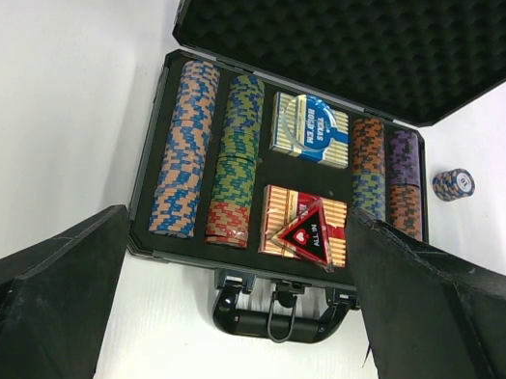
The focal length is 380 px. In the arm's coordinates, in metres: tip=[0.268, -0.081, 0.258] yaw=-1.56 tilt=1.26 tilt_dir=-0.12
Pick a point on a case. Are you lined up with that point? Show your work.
Case: at (397, 29)
Where the gripper would land, going straight down: (144, 272)
Offset right in the image: about 0.204 m
Offset up in the image: about 0.224 m
Image right, in the arm's axes = (cos(yaw), sin(yaw)) = (cos(-1.56), sin(-1.56)) = (0.011, -1.000)
Image up, in the arm's axes = (-sin(yaw), cos(yaw)) = (1.000, 0.011)
Move = offset right * image right + offset up * image up = 0.204 * (0.011, -1.000) + 0.224 * (1.000, 0.011) = (0.226, -0.202) m
New position = tip + move = (0.268, -0.081) + (0.226, -0.202) = (0.494, -0.283) m
Length of the move = sqrt(0.226^2 + (-0.202)^2) = 0.303 m
Lined up (within 0.02 m)? 0.303 >= 0.02, so no
